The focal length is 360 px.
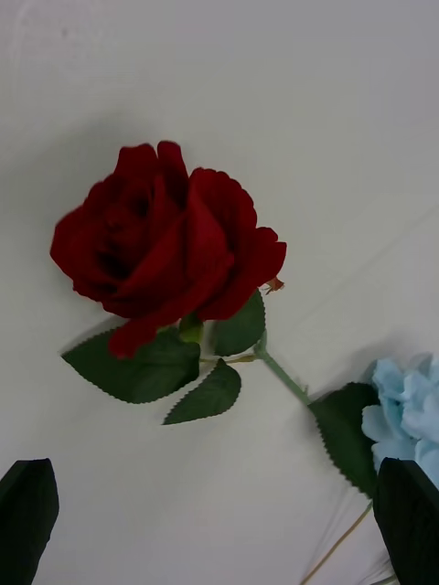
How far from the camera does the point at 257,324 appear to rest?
22.0 cm

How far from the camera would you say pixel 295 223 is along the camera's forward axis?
0.223m

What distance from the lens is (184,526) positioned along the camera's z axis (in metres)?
0.281

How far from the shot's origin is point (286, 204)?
0.216 meters

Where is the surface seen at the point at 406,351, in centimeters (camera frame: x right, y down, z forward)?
(16.6, 5.2, 31.3)

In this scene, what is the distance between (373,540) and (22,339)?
1.502ft

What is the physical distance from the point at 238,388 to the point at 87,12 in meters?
0.204

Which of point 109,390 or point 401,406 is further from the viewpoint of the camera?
point 401,406

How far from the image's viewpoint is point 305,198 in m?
0.219

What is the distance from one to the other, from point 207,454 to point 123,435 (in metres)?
0.069

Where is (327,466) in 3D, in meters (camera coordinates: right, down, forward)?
(0.101, 0.160, 0.327)

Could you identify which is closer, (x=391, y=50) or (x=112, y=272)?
(x=112, y=272)

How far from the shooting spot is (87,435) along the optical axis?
21.9 cm

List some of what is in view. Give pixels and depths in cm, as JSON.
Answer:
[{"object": "red flower", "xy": [164, 242], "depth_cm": 12.5}]

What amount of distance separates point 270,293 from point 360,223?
0.079m

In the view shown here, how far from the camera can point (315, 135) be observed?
207mm

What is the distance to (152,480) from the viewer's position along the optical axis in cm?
25.1

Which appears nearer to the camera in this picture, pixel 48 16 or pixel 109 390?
pixel 48 16
